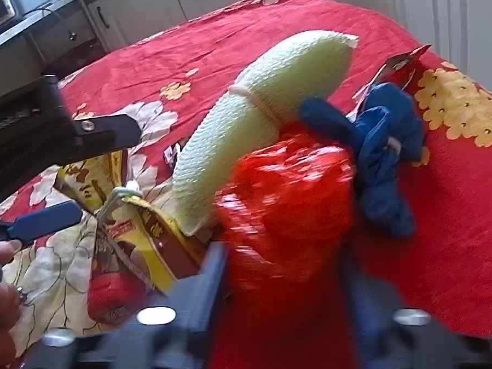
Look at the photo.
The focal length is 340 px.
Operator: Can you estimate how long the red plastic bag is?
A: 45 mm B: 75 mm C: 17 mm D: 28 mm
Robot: B
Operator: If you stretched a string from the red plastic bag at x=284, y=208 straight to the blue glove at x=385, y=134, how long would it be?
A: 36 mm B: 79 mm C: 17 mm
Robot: B
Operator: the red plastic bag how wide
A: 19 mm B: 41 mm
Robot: B
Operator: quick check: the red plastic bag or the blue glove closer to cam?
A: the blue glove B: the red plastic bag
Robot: B
